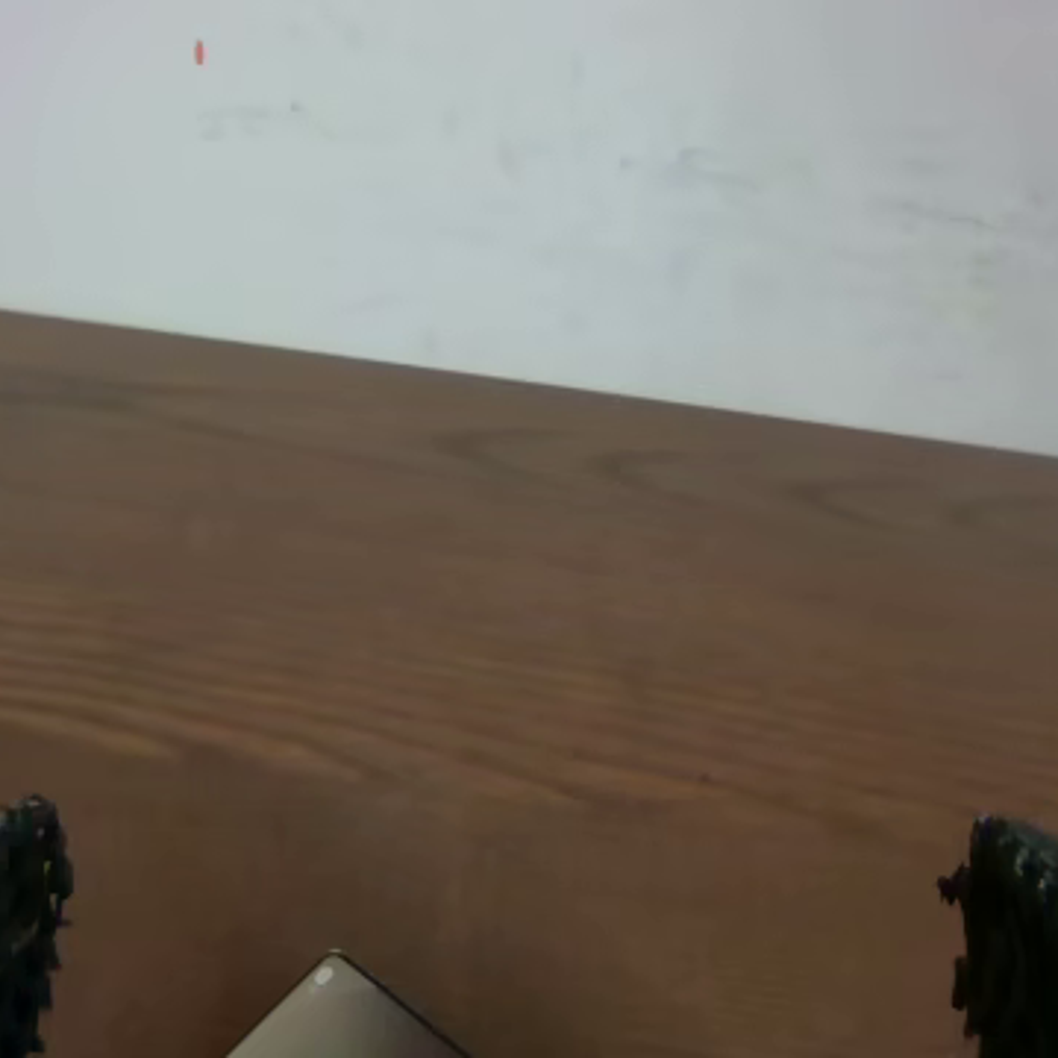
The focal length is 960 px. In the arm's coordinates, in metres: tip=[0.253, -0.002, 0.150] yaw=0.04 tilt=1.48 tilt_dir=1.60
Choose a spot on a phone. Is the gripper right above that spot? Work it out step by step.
Phone: at (360, 1003)
Where the gripper would land: below the picture
Offset right in the picture ≈ -0.022 m
Offset up in the picture ≈ 0.078 m
Picture right, in the arm's axes = (cos(yaw), sin(yaw)) = (cos(0.04), sin(0.04)) = (0.999, 0.040)
Picture up, in the arm's axes = (-sin(yaw), cos(yaw)) = (-0.040, 0.999)
Move = offset right · picture right + offset up · picture up = -0.022 · (0.999, 0.040) + 0.078 · (-0.040, 0.999) = (-0.025, 0.077) m
Goal = tip + move = (0.253, -0.002) + (-0.025, 0.077) = (0.228, 0.075) m
Distance to move = √((-0.025)² + 0.077²) = 0.081 m
Lined up (within 0.02 m)? 0.081 ≥ 0.02, so no
